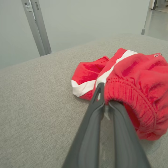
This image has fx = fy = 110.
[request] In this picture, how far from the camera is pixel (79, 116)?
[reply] 19 cm
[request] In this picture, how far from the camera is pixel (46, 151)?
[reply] 16 cm
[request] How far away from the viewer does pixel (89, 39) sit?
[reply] 82 cm
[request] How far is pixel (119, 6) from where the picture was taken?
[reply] 81 cm
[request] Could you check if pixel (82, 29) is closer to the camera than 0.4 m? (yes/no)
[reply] no
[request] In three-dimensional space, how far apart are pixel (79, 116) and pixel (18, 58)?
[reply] 58 cm
